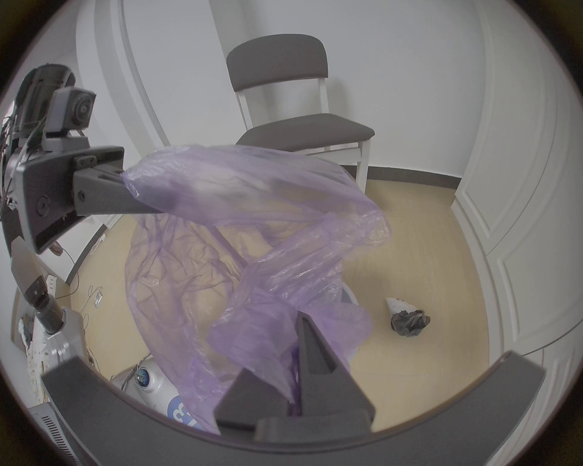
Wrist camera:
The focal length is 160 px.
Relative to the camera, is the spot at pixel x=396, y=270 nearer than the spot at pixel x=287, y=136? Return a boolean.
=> false
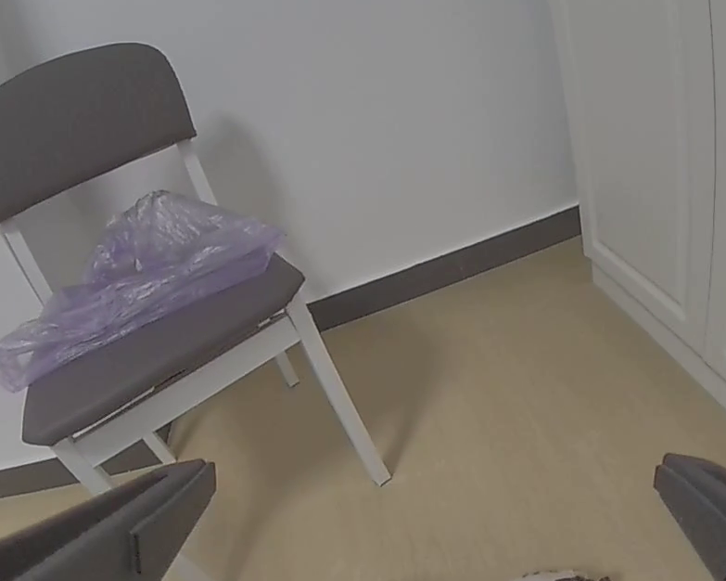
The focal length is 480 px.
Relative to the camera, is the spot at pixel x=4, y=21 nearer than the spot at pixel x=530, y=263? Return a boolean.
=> true
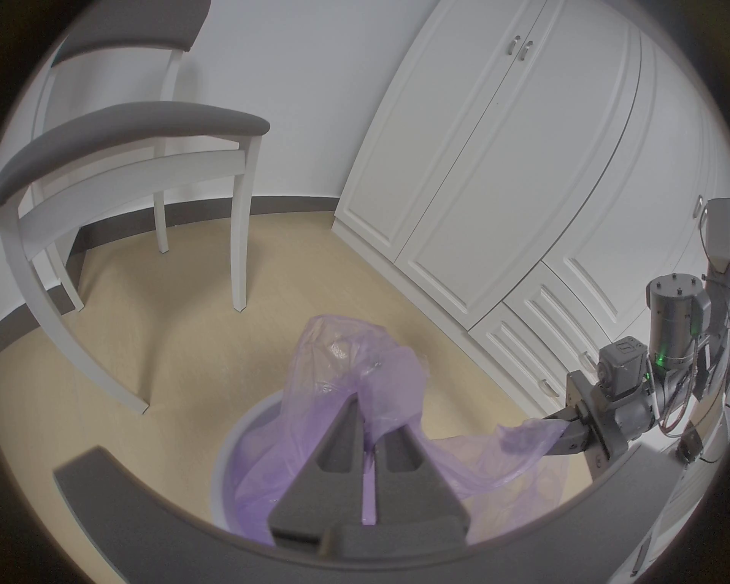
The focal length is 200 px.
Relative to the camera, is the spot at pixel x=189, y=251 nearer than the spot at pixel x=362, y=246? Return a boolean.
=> true
